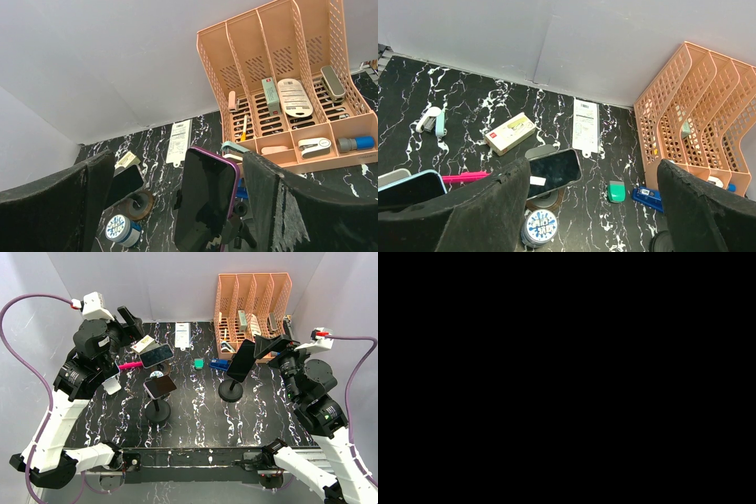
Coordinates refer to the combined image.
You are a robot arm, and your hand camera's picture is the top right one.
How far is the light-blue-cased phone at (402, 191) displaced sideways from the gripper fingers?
From here, 30.2 cm to the left.
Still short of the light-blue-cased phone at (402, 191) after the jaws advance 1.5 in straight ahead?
Yes.
